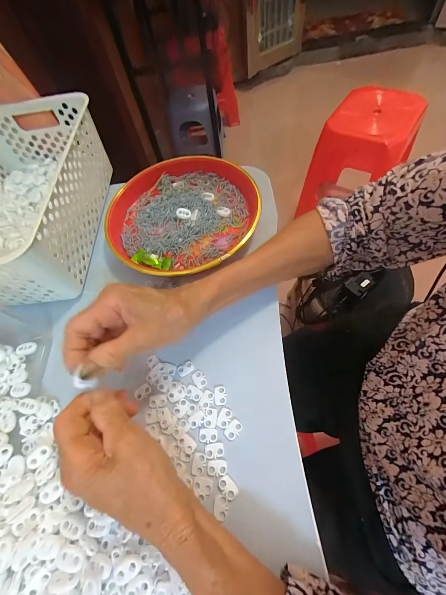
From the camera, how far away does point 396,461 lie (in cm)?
29.4

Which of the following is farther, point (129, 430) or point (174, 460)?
point (174, 460)

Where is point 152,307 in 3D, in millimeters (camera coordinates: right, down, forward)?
(-61, 8, 228)

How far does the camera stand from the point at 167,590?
0.203 meters

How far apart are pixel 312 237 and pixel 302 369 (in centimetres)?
32.1

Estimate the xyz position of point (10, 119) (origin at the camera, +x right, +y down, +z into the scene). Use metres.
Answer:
(-0.338, -0.284, 0.420)

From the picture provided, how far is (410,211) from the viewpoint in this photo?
0.251 meters

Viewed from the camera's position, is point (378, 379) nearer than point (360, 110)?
Yes

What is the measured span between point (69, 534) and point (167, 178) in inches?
17.70

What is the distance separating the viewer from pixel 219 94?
2162mm

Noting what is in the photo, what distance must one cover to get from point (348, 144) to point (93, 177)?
114.4 cm

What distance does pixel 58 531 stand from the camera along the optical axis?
227 millimetres

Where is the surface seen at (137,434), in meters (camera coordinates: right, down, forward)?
(-0.064, 0.102, 0.197)

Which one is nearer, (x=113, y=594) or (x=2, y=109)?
(x=113, y=594)

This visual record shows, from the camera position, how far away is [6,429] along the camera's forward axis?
0.892 ft

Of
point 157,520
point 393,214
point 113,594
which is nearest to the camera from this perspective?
point 157,520

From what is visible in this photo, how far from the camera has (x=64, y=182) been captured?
329mm

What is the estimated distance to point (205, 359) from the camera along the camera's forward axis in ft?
0.974

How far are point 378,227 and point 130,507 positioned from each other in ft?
1.071

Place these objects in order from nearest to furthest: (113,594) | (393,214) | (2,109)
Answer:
(113,594)
(393,214)
(2,109)

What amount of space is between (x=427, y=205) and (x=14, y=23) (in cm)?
182.7

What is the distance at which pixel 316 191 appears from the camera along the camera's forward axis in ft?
4.775

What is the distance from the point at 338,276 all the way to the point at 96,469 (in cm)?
31.0
